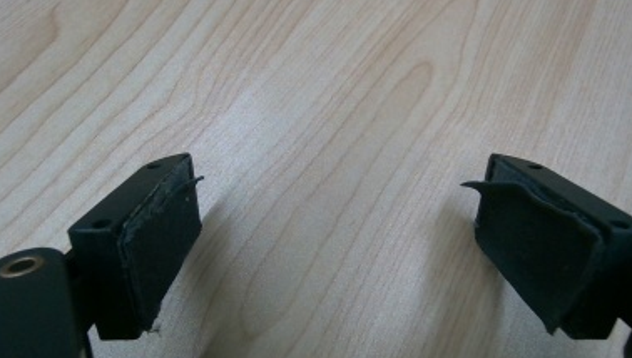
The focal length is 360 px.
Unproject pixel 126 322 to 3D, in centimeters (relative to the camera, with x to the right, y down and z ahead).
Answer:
(-3.5, 2.6, 6.6)

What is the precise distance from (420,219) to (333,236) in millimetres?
26

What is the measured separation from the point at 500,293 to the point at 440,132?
0.05 meters

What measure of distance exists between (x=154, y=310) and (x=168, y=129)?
6.4 centimetres

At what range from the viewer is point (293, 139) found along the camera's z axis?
0.12 m

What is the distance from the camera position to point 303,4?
13.9 cm

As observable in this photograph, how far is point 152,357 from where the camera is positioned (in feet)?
0.30

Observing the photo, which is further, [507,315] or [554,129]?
[554,129]

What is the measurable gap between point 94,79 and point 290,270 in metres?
0.09

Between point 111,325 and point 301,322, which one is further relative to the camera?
point 301,322

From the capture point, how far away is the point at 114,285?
0.209 ft

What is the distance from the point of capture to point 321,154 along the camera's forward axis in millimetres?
114

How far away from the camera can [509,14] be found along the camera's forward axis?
140 millimetres

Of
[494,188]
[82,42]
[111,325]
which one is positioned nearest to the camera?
[111,325]

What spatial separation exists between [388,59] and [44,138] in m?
0.12

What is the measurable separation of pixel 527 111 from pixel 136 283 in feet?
0.41

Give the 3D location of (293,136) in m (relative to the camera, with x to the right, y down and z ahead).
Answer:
(-0.007, -0.014, 0.117)

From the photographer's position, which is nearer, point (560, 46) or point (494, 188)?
point (494, 188)

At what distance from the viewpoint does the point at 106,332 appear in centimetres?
6.6

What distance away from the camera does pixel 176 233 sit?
0.08m

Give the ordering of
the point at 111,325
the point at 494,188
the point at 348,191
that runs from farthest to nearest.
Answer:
the point at 348,191
the point at 494,188
the point at 111,325

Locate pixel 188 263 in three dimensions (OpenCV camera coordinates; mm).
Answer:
(-36, 24, 101)

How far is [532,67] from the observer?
130 mm
